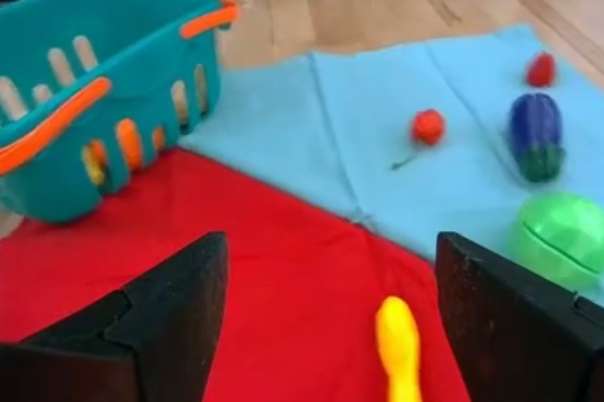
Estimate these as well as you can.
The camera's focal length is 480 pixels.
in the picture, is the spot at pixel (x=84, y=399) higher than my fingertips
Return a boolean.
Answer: False
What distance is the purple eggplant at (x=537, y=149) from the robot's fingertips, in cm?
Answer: Roughly 24.5 cm
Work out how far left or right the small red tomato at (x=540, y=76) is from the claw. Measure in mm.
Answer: Right by 194 mm
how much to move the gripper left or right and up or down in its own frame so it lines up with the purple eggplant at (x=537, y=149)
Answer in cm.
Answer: Right by 14.7 cm; down by 3.6 cm
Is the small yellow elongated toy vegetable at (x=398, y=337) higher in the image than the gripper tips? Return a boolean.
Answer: False
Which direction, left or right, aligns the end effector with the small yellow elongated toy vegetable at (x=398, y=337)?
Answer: Right
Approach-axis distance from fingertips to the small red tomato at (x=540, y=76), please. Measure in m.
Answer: Roughly 0.297 m
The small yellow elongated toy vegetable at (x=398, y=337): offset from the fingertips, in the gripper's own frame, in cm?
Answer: Right by 3.9 cm; down by 9.2 cm; forward by 8.4 cm
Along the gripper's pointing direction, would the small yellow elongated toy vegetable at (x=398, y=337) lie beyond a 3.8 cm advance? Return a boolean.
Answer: True
